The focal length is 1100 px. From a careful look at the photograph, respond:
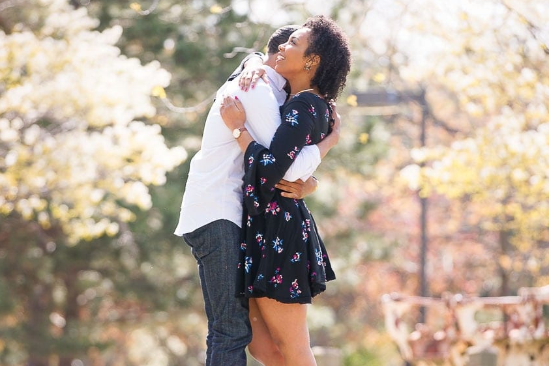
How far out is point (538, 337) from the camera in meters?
13.6

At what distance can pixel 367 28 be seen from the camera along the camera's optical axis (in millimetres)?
20409

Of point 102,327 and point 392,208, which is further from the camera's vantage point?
point 392,208

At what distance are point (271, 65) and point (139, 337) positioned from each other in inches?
1181

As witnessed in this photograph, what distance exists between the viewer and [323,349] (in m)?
11.5

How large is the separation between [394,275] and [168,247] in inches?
595

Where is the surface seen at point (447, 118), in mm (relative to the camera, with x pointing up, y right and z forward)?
(1820, 4857, 31003)

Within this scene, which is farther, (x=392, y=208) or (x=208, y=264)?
(x=392, y=208)

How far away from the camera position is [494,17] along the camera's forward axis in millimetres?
14181

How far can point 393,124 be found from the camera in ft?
91.9

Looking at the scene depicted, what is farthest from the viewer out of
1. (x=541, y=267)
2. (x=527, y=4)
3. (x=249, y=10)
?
(x=541, y=267)

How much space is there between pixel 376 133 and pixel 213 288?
55.9ft

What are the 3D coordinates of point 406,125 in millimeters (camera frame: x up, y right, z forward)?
(1665, 3811, 31891)

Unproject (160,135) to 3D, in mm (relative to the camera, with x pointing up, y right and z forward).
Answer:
(689, -1668, 16095)

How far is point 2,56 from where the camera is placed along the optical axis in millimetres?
13018

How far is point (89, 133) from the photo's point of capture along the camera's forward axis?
15101 millimetres

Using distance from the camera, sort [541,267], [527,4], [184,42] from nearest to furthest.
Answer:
[527,4] < [184,42] < [541,267]

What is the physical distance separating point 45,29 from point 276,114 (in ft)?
36.7

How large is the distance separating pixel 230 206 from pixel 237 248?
20 centimetres

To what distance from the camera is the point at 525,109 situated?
1523 centimetres

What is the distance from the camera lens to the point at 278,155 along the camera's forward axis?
4.84m

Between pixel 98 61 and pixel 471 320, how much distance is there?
19.1 ft

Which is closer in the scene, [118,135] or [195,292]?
[118,135]
